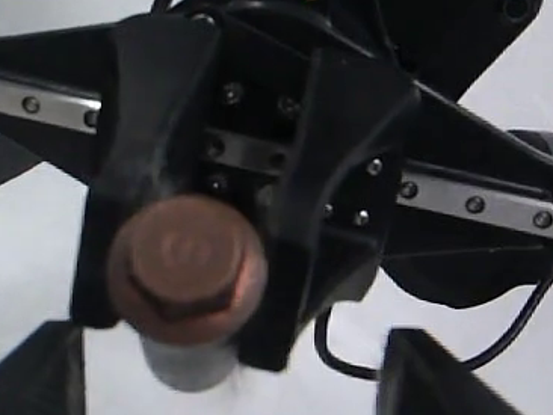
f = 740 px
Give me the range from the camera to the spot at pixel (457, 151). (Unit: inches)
6.6 inches
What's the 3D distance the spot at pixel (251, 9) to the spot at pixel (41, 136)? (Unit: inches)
2.3 inches
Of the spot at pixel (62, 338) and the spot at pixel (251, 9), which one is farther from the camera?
The spot at pixel (251, 9)
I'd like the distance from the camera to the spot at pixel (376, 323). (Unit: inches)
28.4 inches
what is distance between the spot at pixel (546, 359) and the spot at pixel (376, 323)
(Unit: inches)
5.8 inches
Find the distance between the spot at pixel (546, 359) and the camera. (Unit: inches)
26.9 inches
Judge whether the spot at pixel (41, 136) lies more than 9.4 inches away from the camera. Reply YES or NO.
NO
